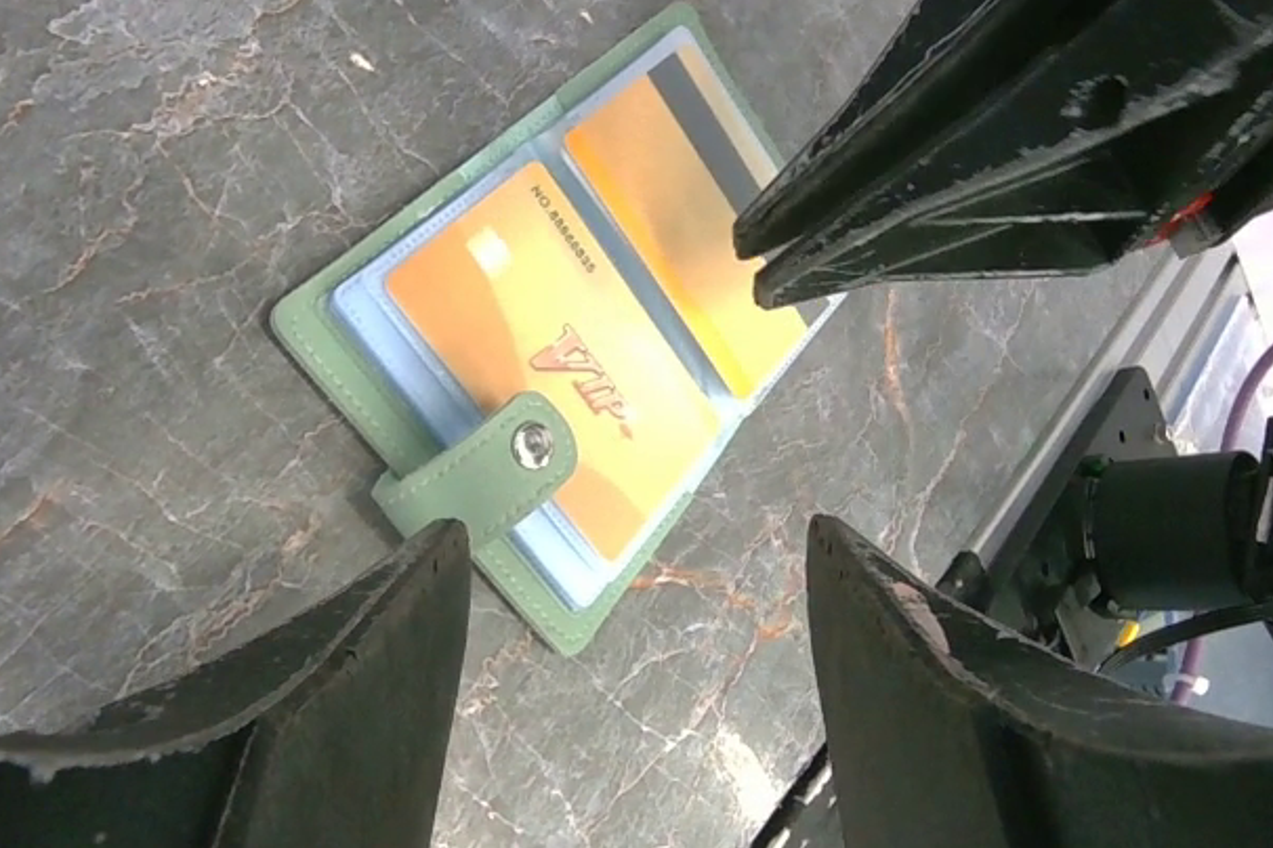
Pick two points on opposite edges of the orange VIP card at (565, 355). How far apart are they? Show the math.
Real span ≈ 8.6 cm
Endpoints: (456, 219), (676, 492)
Apparent span = √((676 - 456)² + (492 - 219)²) = 351 px
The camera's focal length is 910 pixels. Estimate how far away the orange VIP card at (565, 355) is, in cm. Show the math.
Distance = focal length · real span / apparent span = 910 · 8.6 / 351 = 22.3 cm
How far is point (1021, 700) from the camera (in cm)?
7.6
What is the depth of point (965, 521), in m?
0.338
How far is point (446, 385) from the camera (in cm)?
19.8
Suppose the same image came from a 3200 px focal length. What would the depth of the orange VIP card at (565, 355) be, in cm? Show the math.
Distance = focal length · real span / apparent span = 3200 · 8.6 / 351 = 78.4 cm
